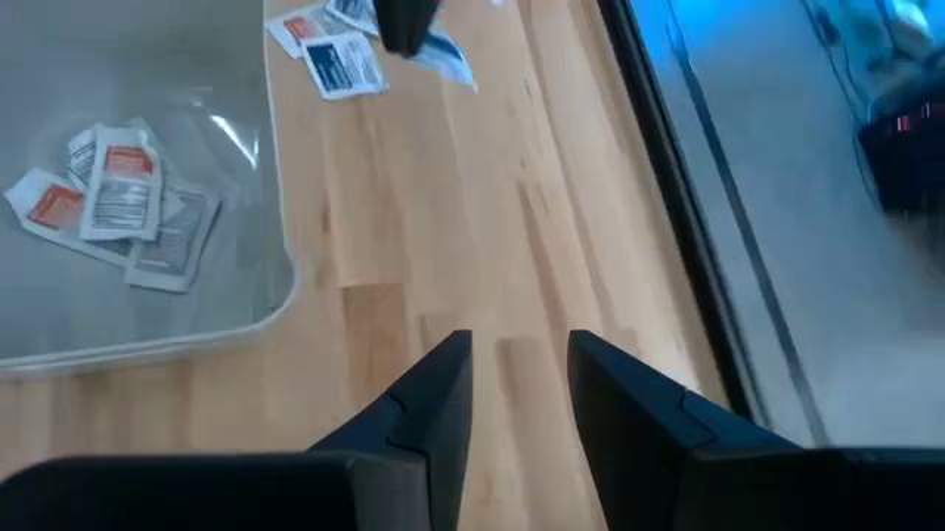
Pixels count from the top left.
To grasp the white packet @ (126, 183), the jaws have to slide left.
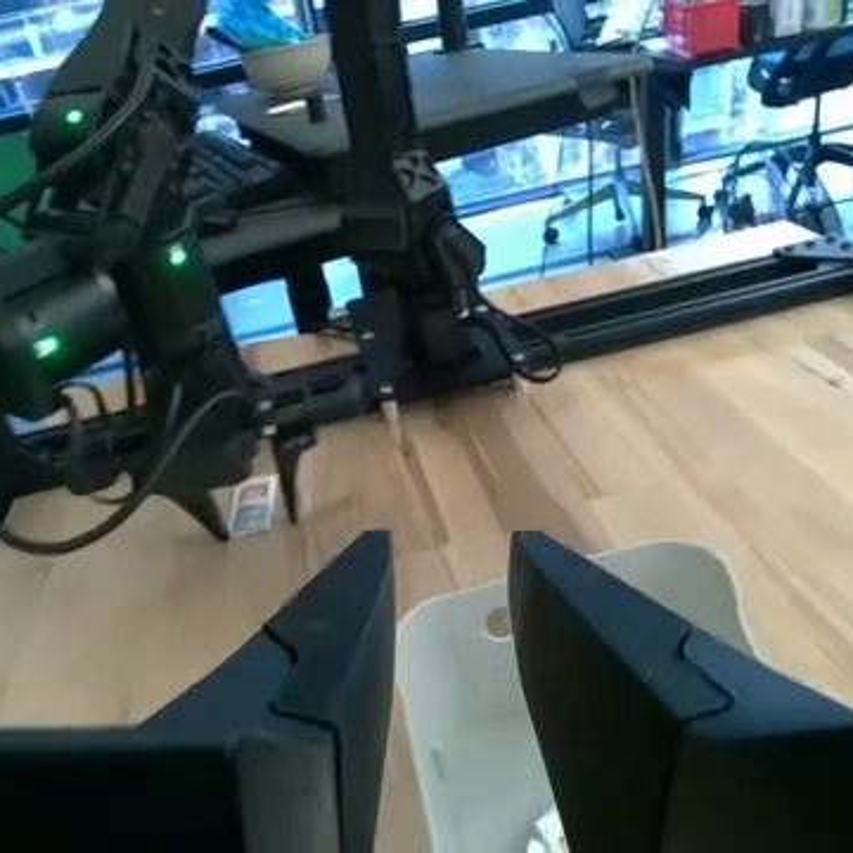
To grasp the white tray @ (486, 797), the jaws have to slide right.
